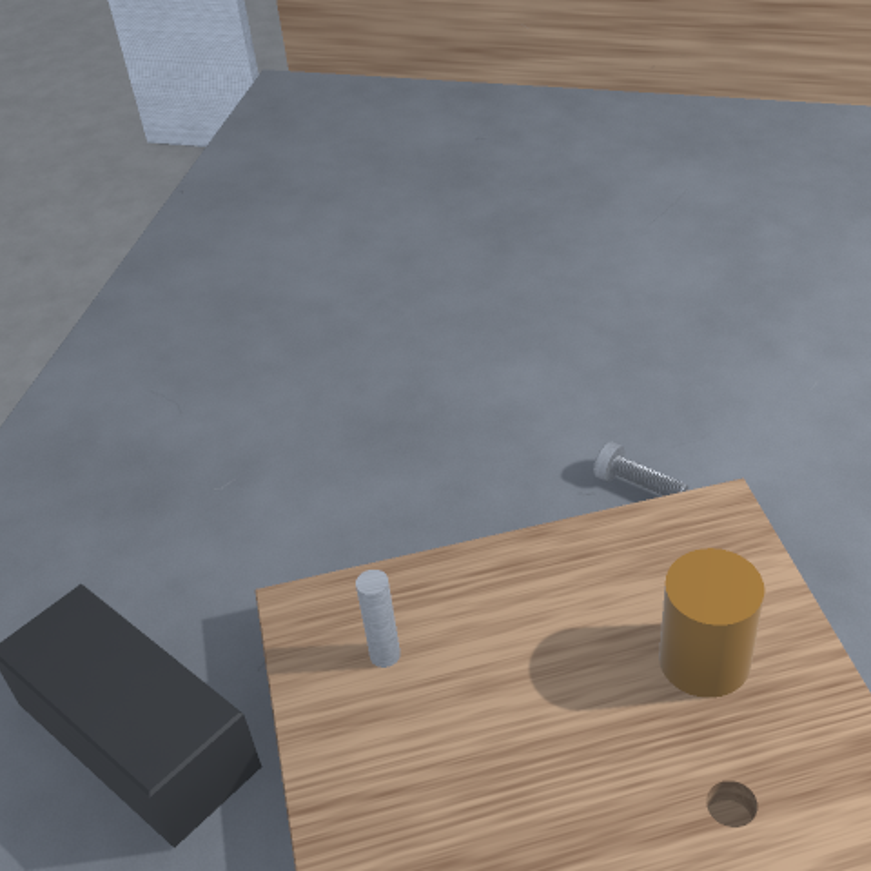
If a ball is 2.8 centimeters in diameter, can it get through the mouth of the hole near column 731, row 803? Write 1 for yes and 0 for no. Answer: 0
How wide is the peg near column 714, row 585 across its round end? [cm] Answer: 3.0
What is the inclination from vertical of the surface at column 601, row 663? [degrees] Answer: 90
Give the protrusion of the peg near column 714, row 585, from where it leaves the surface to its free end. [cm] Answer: 3.7
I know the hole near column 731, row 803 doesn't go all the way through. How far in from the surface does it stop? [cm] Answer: 1.1
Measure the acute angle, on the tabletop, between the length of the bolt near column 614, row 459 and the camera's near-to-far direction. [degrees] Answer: 49
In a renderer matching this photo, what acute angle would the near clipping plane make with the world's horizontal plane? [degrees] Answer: 47
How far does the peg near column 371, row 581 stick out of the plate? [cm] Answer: 3.7
